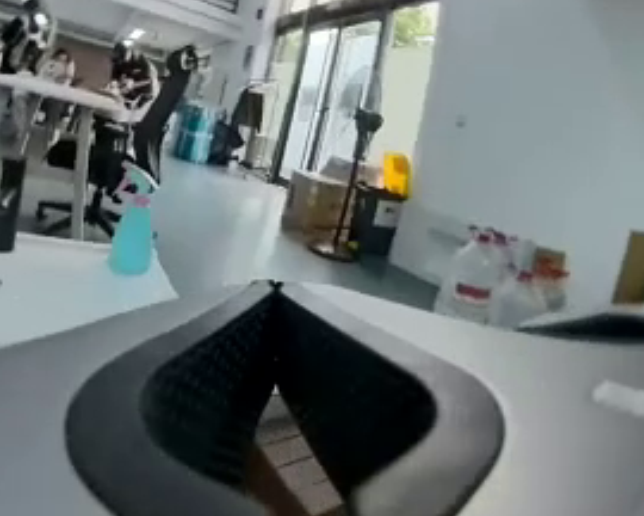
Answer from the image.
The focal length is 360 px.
depth from camera for the spray bottle at (134,230) 2.0 feet
depth from camera for the point at (249,256) 7.6 feet
How far away does the point at (518,182) sit from the point where this was shot? 7.9 feet
I want to know how far the spray bottle at (134,230) is from the point at (394,144). 10.8 feet
Distance of the point at (344,56) from the lens? 13.0 feet
